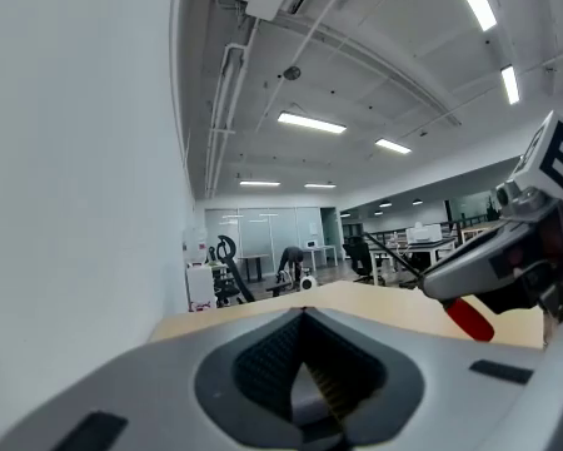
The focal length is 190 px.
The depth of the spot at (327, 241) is 16.9 feet.
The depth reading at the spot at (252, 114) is 10.7 feet.
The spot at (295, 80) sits 8.1 feet from the camera.
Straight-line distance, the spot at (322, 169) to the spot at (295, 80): 10.1 feet.
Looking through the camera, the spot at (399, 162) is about 15.1 feet away.
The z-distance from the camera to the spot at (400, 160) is 15.0 feet.
